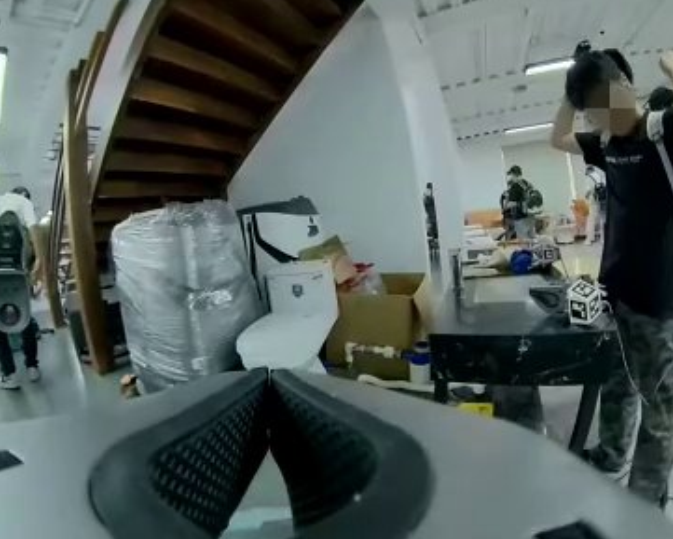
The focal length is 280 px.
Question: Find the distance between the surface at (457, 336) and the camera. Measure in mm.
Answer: 985 mm

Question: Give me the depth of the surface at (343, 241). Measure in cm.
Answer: 260.7 cm

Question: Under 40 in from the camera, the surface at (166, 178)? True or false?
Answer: false

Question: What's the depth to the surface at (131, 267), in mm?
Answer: 1412 mm

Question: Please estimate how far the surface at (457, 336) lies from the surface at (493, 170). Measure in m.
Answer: 7.172 m

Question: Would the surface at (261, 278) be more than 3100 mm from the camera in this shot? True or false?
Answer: false

